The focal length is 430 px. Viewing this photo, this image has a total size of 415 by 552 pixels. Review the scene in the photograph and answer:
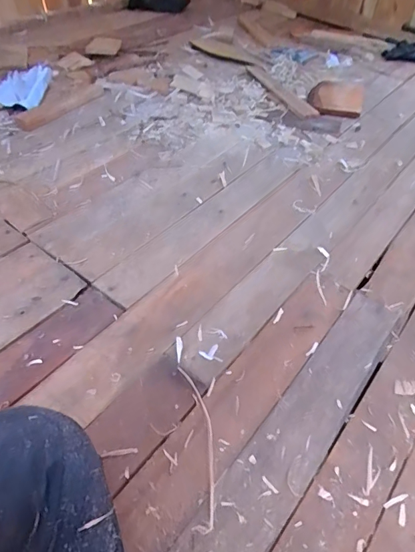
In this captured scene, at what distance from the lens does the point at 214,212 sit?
0.95m

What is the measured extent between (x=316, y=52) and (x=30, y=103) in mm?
1051

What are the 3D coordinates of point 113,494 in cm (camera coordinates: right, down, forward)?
(-11.8, 27.5, 54.4)

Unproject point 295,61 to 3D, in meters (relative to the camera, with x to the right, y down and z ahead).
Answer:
(0.313, -0.763, 1.515)

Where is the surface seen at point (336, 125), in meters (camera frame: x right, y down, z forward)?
(0.366, -0.426, 1.216)

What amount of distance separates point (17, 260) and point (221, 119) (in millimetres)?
696

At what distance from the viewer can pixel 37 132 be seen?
3.563ft

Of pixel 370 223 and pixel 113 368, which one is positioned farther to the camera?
pixel 370 223

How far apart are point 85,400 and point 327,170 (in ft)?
2.62

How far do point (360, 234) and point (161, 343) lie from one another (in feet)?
1.67

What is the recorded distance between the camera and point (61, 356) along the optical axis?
0.67m

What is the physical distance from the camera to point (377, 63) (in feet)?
5.09

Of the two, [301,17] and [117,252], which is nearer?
[117,252]

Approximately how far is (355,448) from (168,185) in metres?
0.67

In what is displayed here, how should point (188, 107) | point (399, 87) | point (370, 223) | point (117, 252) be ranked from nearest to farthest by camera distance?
point (117, 252)
point (370, 223)
point (188, 107)
point (399, 87)

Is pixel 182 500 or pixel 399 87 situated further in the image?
pixel 399 87

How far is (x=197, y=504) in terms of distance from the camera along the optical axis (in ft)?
1.78

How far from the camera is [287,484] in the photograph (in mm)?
562

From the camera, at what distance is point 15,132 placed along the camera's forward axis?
107.2 centimetres

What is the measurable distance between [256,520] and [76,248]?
21.93 inches

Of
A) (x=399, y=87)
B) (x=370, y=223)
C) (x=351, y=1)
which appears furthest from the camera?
(x=351, y=1)

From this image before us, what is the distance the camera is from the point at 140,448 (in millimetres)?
581

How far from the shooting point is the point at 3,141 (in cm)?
104.7
